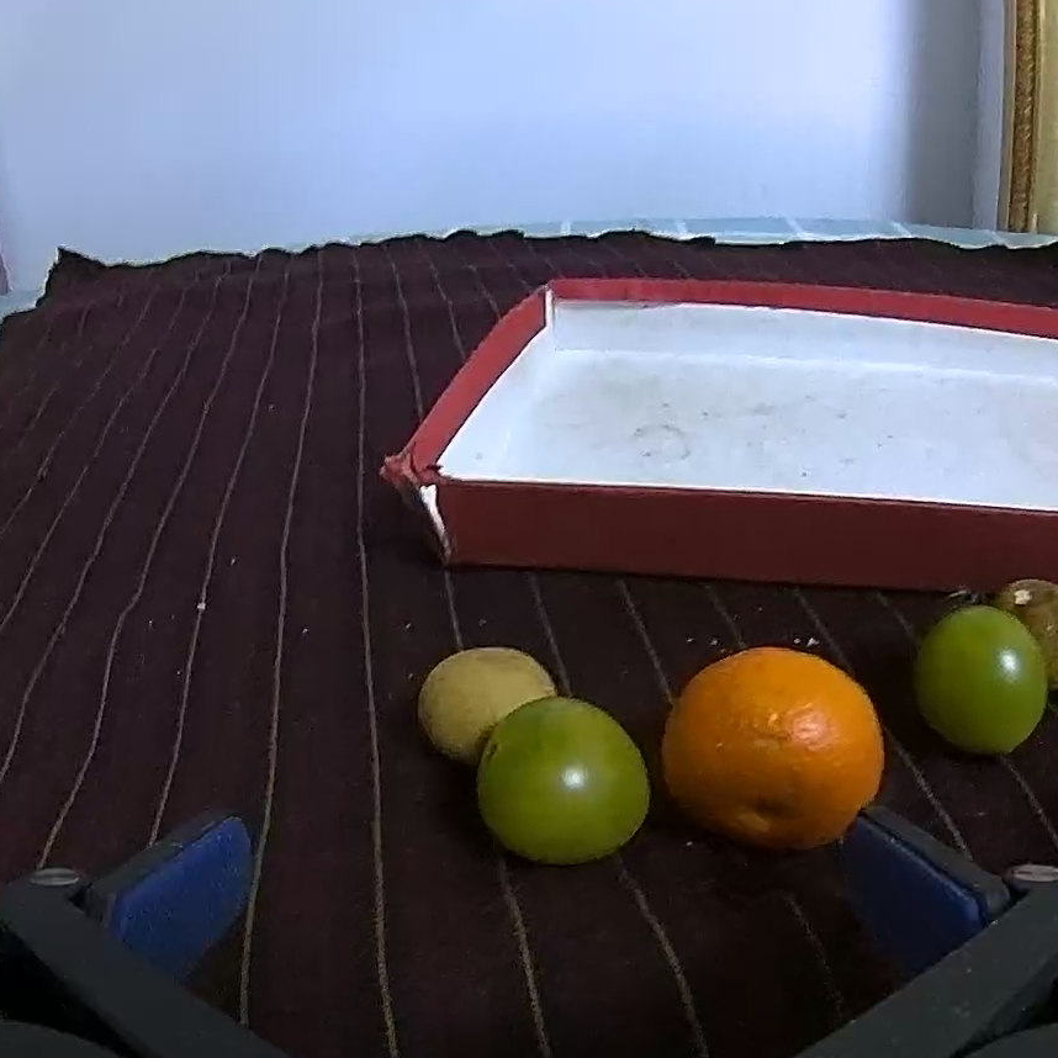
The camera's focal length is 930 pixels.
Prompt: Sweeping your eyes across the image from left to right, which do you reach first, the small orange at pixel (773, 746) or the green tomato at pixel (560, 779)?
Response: The green tomato.

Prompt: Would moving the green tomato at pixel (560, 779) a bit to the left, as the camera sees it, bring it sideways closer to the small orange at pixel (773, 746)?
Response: No.

